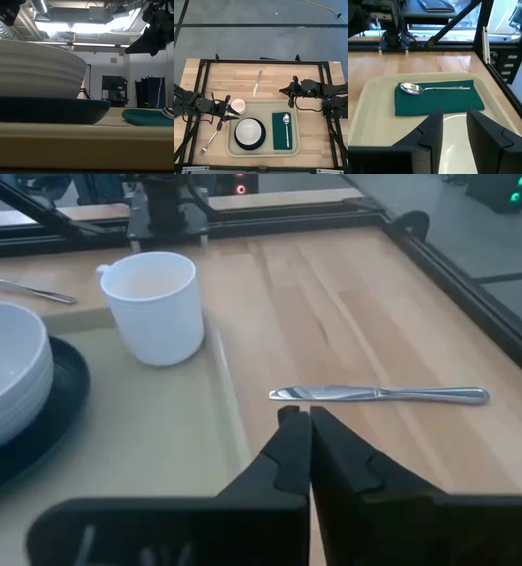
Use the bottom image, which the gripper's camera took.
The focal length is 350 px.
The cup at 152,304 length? ~116 millimeters
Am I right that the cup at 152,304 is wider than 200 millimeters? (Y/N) N
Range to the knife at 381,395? ~350 millimeters
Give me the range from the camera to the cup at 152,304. ~303 millimeters
